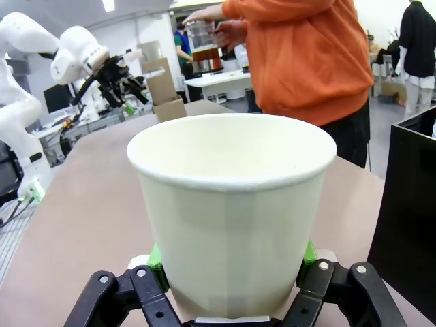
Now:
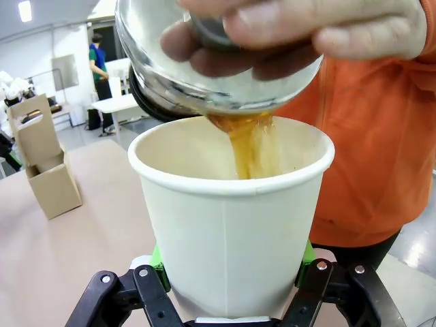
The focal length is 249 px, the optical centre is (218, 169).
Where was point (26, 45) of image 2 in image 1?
[110, 33]
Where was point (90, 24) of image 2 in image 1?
[172, 12]
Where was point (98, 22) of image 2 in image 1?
[180, 11]
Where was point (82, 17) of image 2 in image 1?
[164, 6]
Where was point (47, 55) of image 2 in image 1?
[132, 41]
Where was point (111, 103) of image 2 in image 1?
[201, 80]
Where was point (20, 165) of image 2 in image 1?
[146, 101]
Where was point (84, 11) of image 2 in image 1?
[165, 2]
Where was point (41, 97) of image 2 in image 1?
[163, 59]
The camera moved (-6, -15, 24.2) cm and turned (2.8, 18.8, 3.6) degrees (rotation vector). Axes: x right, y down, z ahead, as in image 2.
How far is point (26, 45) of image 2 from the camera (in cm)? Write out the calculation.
Same point in image 1: (110, 33)
Lens distortion: too large to triangulate
Depth ~ 391.0 cm
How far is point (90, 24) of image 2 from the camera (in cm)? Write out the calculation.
Same point in image 1: (172, 12)
Lens distortion: too large to triangulate
Depth ~ 477.0 cm
